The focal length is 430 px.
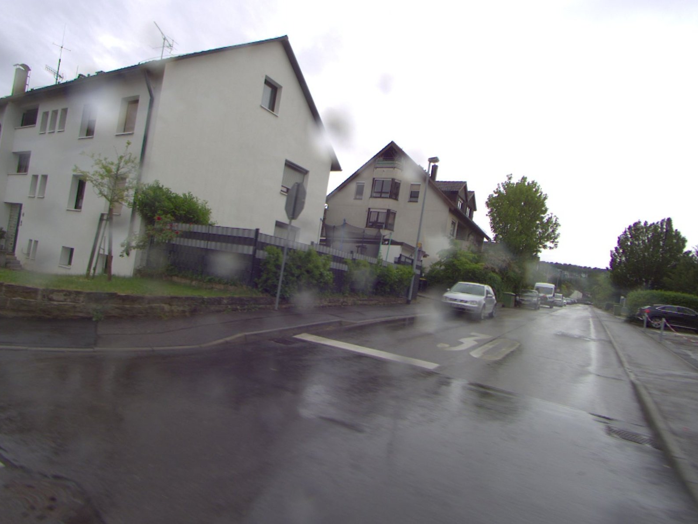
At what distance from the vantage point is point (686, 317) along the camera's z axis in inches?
1087

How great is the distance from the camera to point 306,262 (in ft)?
38.6

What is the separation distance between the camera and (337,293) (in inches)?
555

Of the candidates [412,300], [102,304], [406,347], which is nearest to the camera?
[102,304]

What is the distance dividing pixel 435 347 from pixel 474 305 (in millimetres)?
8375

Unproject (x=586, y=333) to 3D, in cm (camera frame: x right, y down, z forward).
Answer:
(957, 281, 1794)

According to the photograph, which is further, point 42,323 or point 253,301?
point 253,301

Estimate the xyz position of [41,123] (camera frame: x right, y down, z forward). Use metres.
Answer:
(-13.24, -5.72, 17.94)

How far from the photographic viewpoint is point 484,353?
9.58 meters

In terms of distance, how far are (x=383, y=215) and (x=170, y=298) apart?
32665 mm

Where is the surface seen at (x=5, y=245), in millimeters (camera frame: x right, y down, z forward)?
(-16055, -733, 19250)

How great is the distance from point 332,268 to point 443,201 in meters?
26.1

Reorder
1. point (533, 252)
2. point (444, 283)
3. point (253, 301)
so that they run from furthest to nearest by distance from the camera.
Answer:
point (533, 252) → point (444, 283) → point (253, 301)

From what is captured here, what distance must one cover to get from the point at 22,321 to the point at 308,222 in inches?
585

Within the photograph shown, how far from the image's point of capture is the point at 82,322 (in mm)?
6963

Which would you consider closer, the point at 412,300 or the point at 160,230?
the point at 160,230

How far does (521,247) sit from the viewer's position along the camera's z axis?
4131 centimetres

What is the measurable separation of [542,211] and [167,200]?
36505 mm

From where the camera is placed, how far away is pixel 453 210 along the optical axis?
37163 mm

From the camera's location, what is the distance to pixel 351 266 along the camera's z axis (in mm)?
14332

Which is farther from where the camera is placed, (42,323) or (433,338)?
(433,338)

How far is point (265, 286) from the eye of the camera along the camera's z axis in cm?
1071

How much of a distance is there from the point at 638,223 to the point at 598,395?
59011mm
